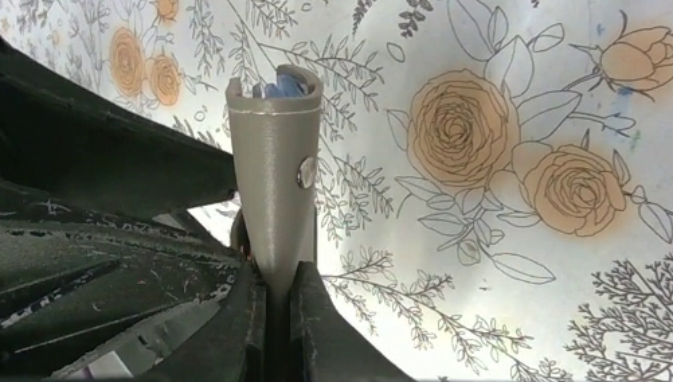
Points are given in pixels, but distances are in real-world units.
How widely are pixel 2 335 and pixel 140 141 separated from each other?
0.065m

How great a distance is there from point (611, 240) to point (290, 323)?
11.1 centimetres

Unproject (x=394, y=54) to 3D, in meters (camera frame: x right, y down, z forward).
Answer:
(0.020, -0.048, 0.207)

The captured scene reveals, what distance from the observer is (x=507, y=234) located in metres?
0.192

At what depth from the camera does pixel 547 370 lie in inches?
7.55

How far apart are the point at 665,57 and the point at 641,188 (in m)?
0.035

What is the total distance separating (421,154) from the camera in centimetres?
20.8

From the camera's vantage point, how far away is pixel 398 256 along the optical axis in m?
0.223

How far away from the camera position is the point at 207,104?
0.931 feet

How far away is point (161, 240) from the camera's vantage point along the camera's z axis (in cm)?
13.8

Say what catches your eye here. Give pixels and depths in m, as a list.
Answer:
- edge-on card holder [272, 158]: 0.116 m

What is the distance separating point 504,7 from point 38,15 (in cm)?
34.7

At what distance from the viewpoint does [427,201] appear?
21.0 cm

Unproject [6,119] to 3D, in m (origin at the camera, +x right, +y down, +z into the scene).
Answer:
(-0.093, -0.020, 0.156)

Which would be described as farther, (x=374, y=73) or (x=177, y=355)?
(x=374, y=73)

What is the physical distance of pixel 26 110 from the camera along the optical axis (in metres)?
0.156

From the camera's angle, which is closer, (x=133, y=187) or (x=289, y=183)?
(x=289, y=183)
